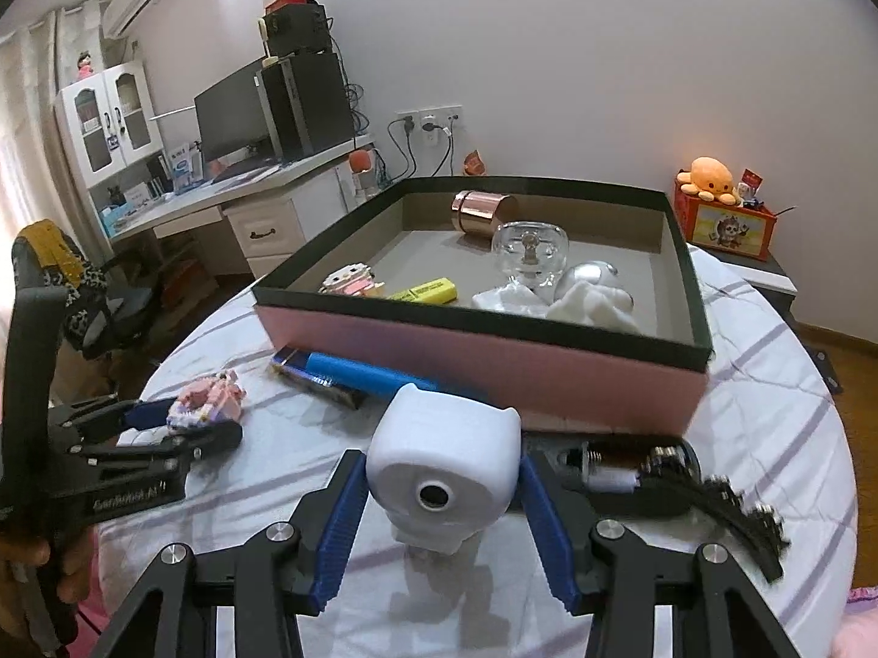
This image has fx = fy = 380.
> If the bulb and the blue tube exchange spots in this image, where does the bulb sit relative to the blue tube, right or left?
left
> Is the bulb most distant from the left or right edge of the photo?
left
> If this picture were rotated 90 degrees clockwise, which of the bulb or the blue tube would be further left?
the bulb
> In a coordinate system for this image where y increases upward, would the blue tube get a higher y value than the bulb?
yes
